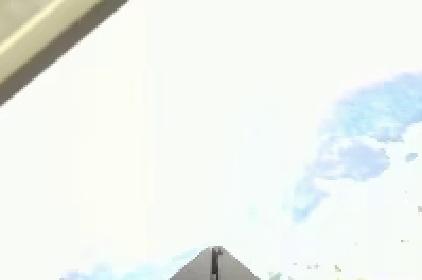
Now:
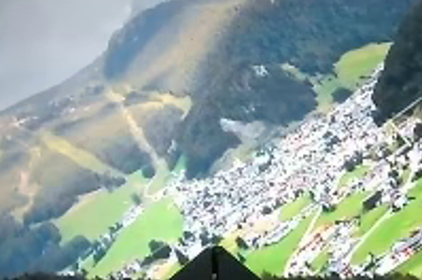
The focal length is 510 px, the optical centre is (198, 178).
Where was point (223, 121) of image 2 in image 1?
[319, 181]
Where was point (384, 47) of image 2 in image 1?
out of view
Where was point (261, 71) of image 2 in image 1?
[347, 142]
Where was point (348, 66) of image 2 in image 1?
[416, 135]
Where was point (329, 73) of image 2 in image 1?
[401, 141]
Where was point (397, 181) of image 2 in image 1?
out of view
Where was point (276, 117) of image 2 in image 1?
[360, 176]
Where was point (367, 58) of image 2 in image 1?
out of view
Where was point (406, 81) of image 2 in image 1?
out of view
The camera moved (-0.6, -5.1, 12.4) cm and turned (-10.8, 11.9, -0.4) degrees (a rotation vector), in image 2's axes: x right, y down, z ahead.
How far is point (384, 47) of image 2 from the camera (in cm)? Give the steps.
Same point in image 1: out of view, so can't triangulate
Estimated depth ≈ 36.5 cm
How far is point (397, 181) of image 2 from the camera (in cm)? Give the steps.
Same point in image 1: out of view, so can't triangulate
Estimated depth ≈ 33.1 cm
